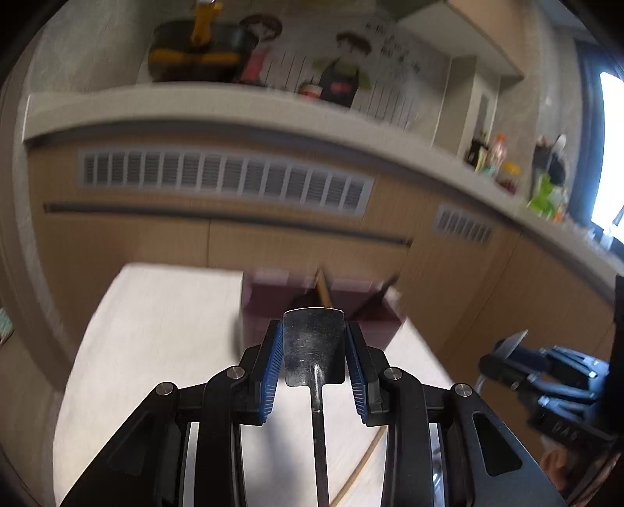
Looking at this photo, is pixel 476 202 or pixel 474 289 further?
pixel 474 289

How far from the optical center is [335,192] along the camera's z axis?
1.420ft

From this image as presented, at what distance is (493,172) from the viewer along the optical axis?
74.0cm

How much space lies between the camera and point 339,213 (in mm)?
456

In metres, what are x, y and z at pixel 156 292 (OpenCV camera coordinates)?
(-0.264, 0.048, 0.341)

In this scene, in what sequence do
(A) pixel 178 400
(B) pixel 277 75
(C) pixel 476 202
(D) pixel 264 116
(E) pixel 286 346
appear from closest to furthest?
1. (A) pixel 178 400
2. (E) pixel 286 346
3. (D) pixel 264 116
4. (C) pixel 476 202
5. (B) pixel 277 75

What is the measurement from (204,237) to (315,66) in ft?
2.702

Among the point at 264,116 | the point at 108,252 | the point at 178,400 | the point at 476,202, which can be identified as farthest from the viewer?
the point at 476,202

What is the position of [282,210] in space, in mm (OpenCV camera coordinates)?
(-56, -97, 427)

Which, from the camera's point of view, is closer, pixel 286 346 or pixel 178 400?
pixel 178 400

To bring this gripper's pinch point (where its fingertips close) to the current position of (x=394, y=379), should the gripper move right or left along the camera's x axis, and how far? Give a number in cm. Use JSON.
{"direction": "right", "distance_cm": 2.9}

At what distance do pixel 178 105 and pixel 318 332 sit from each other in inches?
14.91

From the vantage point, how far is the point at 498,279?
642mm

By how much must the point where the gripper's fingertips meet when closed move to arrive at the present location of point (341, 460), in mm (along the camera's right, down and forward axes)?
(32, 178, 63)

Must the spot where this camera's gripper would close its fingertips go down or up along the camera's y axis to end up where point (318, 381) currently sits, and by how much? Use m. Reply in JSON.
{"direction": "down", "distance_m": 0.024}

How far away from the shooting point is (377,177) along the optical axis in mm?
435

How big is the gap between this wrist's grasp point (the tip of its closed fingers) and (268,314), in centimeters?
18.2

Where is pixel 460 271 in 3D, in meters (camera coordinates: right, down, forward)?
(0.454, 0.023, 0.641)

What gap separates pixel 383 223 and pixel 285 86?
0.703 meters

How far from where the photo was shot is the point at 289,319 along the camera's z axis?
0.387ft

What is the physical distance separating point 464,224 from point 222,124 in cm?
61.5

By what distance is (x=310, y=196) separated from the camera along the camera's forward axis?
425 mm

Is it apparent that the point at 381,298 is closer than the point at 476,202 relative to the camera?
Yes

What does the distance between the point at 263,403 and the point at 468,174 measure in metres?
0.594

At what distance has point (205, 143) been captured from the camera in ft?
1.090

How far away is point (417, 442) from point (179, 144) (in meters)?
0.444

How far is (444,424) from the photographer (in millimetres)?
60
